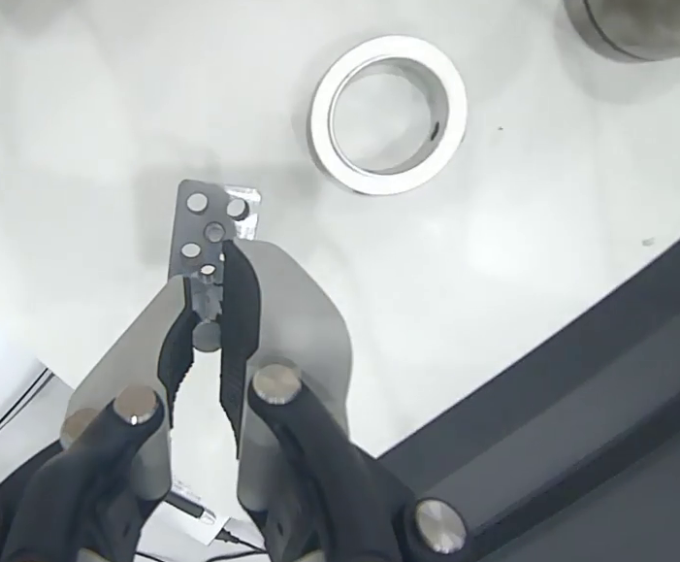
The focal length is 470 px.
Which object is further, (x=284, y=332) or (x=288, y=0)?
(x=288, y=0)

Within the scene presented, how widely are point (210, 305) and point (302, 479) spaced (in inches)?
2.53

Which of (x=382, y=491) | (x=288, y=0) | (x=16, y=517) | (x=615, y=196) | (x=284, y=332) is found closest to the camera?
(x=16, y=517)

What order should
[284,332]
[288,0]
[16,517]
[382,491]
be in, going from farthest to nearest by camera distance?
[288,0], [284,332], [382,491], [16,517]

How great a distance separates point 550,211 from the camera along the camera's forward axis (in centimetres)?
18.2

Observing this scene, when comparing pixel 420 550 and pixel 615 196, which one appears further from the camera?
pixel 615 196

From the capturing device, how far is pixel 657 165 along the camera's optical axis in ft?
0.598

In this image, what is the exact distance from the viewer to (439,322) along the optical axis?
0.190 meters

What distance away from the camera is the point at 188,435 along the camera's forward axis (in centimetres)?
19.4

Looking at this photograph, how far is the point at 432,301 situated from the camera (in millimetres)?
187

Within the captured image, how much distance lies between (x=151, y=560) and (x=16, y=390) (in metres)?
0.669

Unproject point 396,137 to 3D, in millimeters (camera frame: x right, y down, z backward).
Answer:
(17, -48, -167)

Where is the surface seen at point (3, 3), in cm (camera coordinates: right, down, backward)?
(-11.5, -9.8, -13.6)

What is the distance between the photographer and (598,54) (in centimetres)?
16.8

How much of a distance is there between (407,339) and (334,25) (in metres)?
0.115

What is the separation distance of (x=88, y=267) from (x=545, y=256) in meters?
0.172

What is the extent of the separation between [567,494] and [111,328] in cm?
47.8

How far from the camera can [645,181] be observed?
0.183 m

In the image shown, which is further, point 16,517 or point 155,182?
point 155,182

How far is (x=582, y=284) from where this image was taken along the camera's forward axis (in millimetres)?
193

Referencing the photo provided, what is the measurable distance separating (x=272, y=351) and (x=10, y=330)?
0.480ft

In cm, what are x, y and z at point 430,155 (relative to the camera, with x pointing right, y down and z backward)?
(2.7, -3.9, -15.8)

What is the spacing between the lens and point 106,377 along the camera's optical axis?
0.086m
